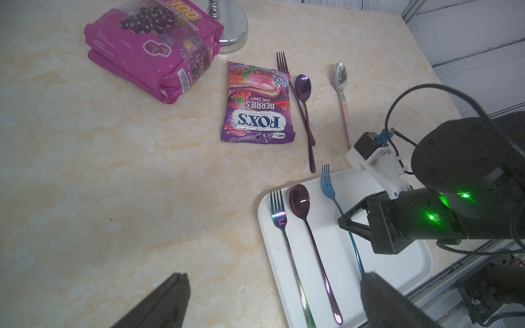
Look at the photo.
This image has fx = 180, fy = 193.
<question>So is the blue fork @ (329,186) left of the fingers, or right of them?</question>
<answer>right</answer>
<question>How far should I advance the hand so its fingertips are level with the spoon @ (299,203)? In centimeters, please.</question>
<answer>18.0</answer>
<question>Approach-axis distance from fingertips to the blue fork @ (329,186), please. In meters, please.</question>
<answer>0.226</answer>
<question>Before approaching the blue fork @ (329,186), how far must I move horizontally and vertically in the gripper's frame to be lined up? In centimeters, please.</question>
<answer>11.5 right; 8.9 down</answer>
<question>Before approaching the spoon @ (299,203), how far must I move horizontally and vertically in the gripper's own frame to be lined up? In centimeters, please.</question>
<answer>5.4 right; 9.2 down</answer>
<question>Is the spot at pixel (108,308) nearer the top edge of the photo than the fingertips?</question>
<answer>no</answer>
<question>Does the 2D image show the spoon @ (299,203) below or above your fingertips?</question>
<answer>above</answer>
